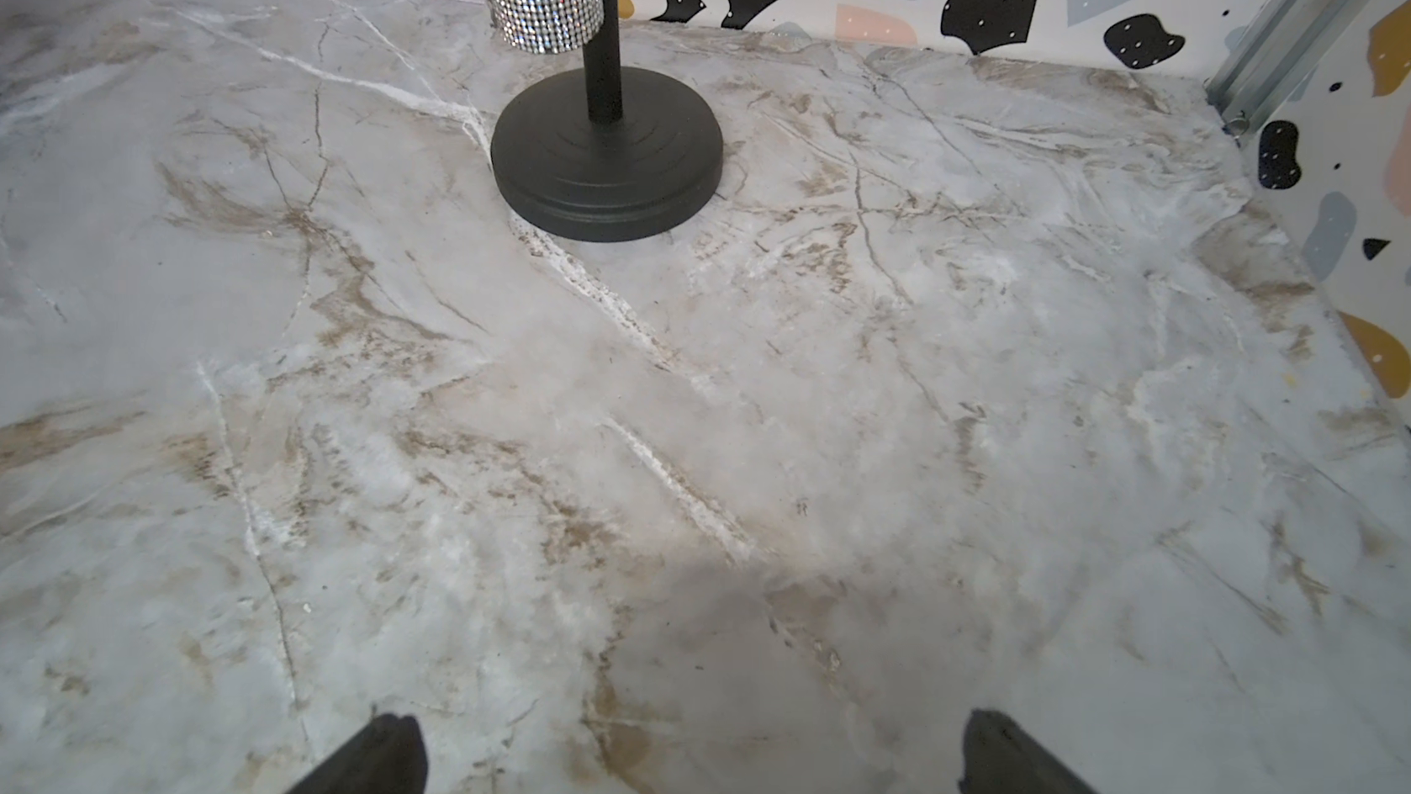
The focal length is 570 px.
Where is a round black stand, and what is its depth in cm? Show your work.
Pixel: (617, 181)
Endpoints: (491, 162), (722, 148)
Apparent size = sqrt((722 - 491)**2 + (162 - 148)**2) = 231 px
Actual size ~ 10.7 cm
Distance = focal length * actual size / apparent size = 570 * 10.7 / 231 = 26.4 cm
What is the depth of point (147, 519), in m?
0.185
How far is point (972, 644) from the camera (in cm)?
17.2
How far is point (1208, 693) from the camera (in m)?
0.166
